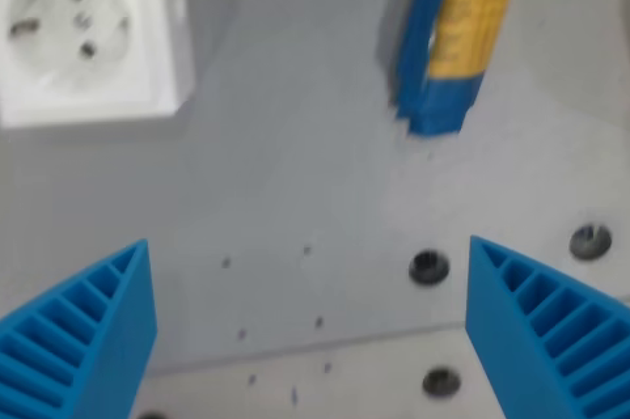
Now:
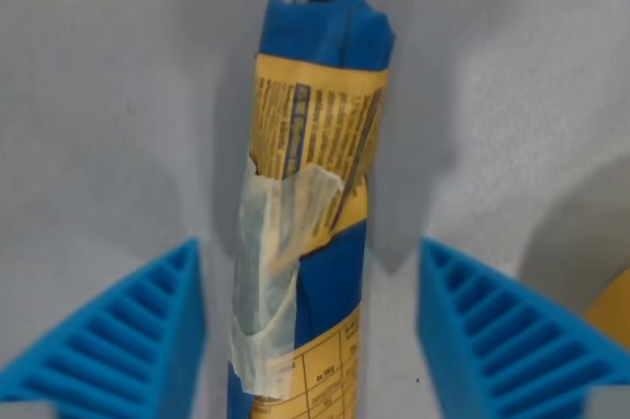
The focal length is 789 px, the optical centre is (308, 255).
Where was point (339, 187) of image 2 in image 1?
out of view
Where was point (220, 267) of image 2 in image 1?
out of view
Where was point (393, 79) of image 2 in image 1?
out of view
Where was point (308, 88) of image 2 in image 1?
out of view
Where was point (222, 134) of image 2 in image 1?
out of view
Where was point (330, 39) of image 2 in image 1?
out of view
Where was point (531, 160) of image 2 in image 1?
out of view
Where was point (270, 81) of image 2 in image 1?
out of view
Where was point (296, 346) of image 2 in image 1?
out of view
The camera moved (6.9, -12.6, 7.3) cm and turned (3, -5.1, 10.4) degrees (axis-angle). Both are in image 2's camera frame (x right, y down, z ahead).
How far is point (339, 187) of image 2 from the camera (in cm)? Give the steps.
In image 1: out of view, so can't triangulate
Estimated depth ≈ 17.6 cm
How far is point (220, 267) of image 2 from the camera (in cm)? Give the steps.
In image 1: out of view, so can't triangulate
Estimated depth ≈ 21.6 cm
